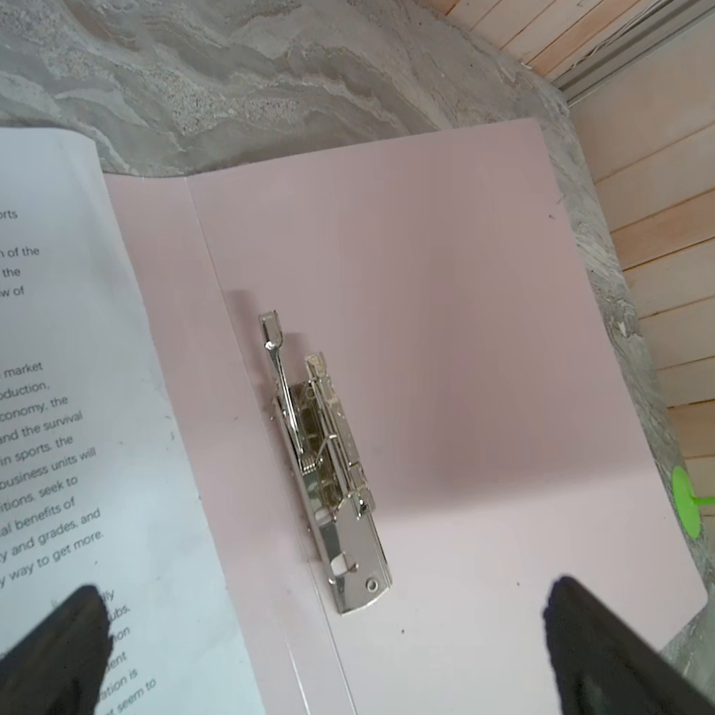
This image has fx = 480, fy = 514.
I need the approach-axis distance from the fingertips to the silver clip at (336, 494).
102 millimetres ahead.
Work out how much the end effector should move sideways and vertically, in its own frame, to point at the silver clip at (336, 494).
Move the gripper 7 millimetres right and 70 millimetres down.
